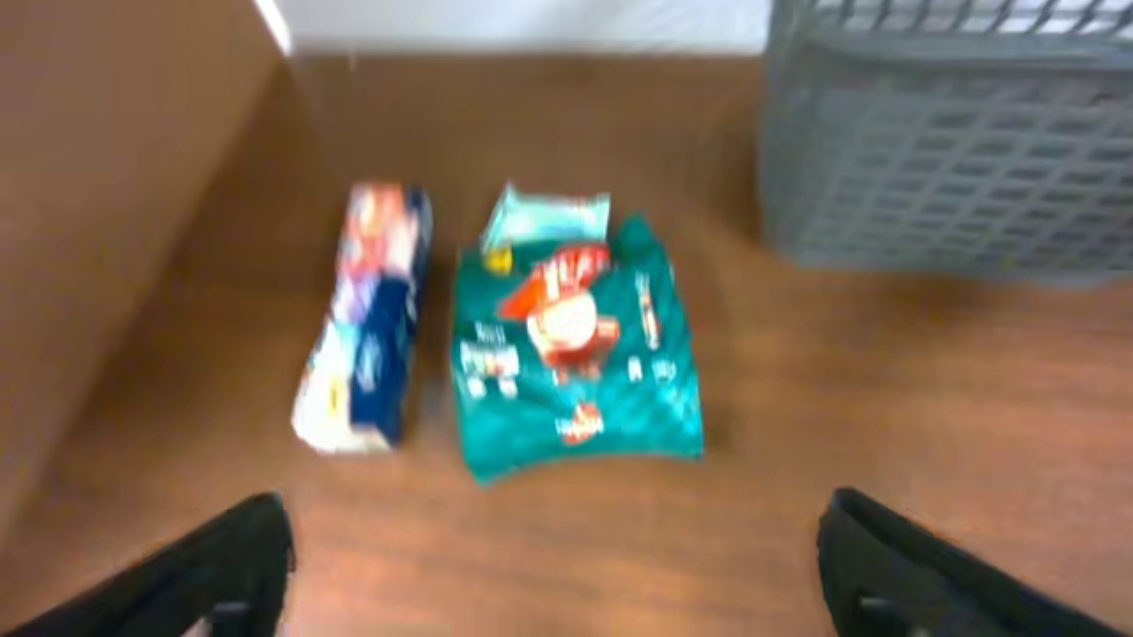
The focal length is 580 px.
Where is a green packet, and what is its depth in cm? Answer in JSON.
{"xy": [576, 386], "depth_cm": 45.6}
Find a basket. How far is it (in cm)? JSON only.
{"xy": [946, 144], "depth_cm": 39.0}
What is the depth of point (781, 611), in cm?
42.9
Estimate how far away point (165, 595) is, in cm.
6.5
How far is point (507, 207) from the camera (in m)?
0.604
